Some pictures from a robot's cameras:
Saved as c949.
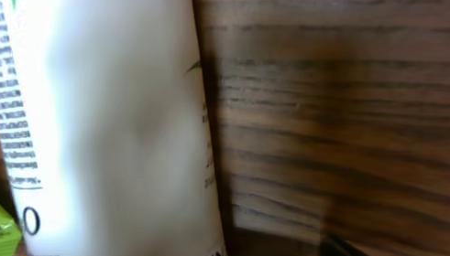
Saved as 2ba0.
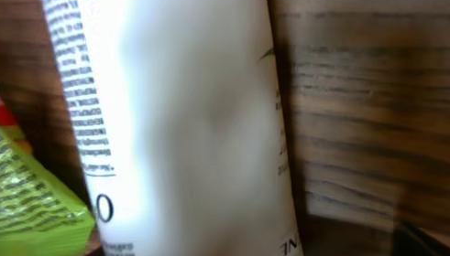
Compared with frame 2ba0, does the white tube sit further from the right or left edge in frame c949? right
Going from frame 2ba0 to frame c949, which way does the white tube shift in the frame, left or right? left
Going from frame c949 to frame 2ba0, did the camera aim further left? yes
